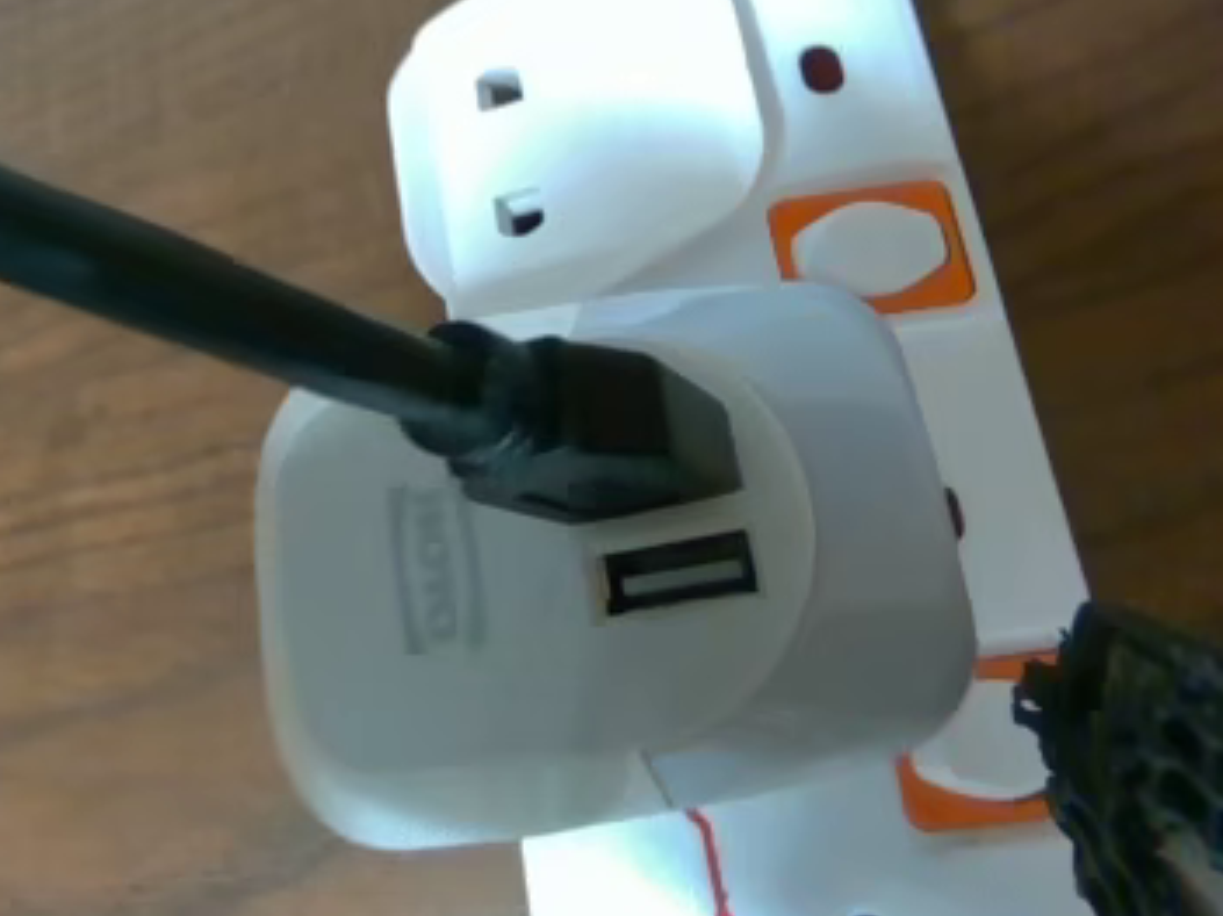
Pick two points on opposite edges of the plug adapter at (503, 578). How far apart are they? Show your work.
Real size ≈ 6.3 cm
Edge pixels: (264, 622), (943, 499)
Apparent size = √((943 - 264)² + (622 - 499)²) = 690 px
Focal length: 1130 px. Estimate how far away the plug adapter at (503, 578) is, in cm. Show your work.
Depth = focal length · real size / apparent size = 1130 · 6.3 / 690 = 10.3 cm
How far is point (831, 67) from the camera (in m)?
0.136
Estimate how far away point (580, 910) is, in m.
0.122
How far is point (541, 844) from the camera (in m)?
0.126
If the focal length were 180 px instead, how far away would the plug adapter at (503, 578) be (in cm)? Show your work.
Depth = focal length · real size / apparent size = 180 · 6.3 / 690 = 1.6 cm
